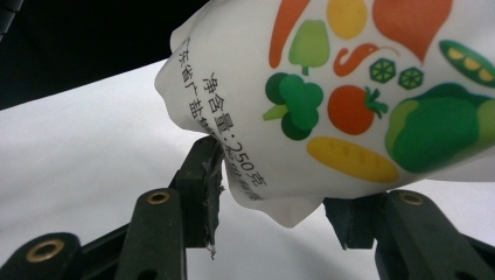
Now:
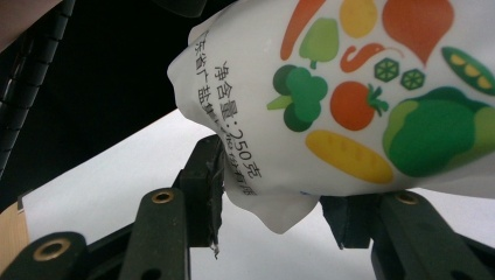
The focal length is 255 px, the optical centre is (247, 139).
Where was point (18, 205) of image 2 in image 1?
out of view
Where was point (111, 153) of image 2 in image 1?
[85, 90]
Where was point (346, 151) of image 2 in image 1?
moved
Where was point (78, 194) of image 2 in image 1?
[41, 126]
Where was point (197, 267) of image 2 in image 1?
hidden
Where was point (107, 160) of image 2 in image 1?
[80, 97]
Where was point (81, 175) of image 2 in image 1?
[47, 107]
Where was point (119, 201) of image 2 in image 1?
[87, 141]
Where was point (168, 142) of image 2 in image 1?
[150, 91]
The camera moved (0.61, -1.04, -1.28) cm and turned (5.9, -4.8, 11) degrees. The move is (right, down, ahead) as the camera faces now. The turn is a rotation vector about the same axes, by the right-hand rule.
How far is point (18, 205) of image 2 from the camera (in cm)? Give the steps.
Match in image 1: out of view, so can't triangulate
Depth ~ 32.1 cm
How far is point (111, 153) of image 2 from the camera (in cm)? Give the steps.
Match in image 1: (85, 90)
Lens distortion: small
Without the rotation = (85, 90) rotated by (-5.9, 4.8, -11) degrees = (111, 146)
Shift in y = 146 - 153 = -7 px, too small to triangulate
Depth ~ 37.8 cm
